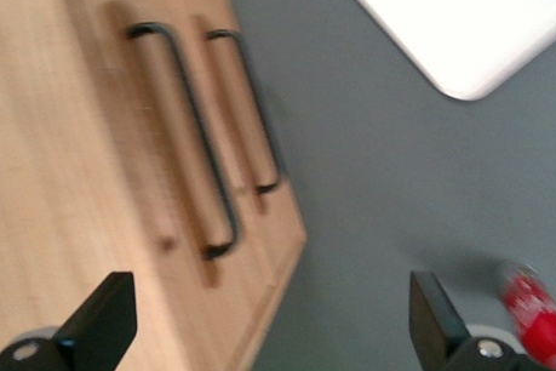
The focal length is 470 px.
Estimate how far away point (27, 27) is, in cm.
26.1
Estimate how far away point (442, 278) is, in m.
0.587
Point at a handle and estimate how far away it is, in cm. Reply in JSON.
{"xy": [138, 29], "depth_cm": 31.4}
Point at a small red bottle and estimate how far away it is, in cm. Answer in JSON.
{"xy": [545, 332], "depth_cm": 45.9}
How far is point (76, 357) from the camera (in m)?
0.105
